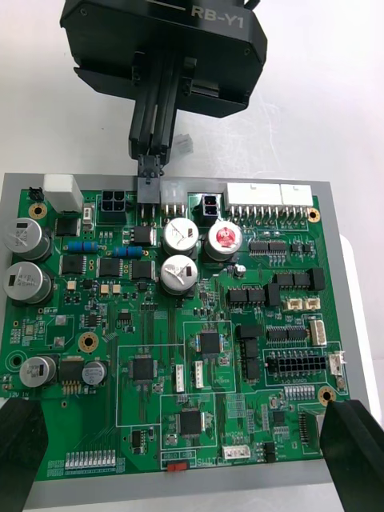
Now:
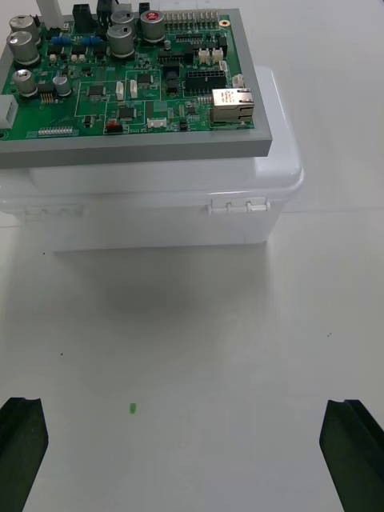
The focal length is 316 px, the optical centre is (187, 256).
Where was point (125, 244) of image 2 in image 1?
hidden
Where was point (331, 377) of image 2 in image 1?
out of view
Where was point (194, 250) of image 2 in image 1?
hidden
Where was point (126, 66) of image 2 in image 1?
[182, 310]
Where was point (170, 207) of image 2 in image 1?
hidden
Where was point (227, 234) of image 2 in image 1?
hidden
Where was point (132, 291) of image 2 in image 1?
hidden
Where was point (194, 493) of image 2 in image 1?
out of view
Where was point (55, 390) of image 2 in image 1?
out of view
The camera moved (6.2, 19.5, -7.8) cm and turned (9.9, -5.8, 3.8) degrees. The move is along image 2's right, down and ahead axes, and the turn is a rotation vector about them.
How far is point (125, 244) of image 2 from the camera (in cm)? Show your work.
In image 1: hidden, so can't triangulate
Depth by eye ~ 32.5 cm
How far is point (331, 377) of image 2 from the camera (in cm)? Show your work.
In image 1: out of view, so can't triangulate
Depth by eye ~ 27.9 cm
